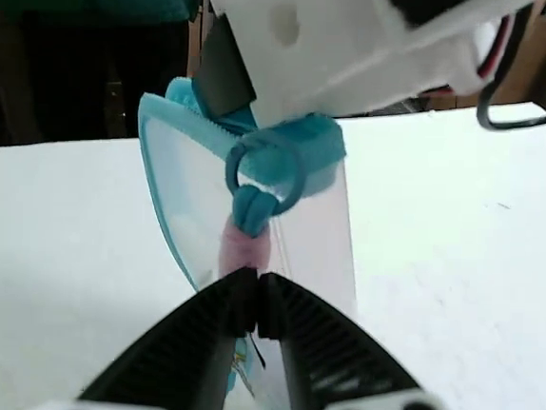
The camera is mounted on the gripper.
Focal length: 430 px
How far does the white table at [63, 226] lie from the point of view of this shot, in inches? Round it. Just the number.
13
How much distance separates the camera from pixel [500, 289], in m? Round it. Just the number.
0.39
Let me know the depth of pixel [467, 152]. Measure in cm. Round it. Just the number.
53
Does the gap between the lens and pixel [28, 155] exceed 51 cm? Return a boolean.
false
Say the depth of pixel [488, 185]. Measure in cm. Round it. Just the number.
49
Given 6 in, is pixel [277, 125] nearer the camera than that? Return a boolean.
true
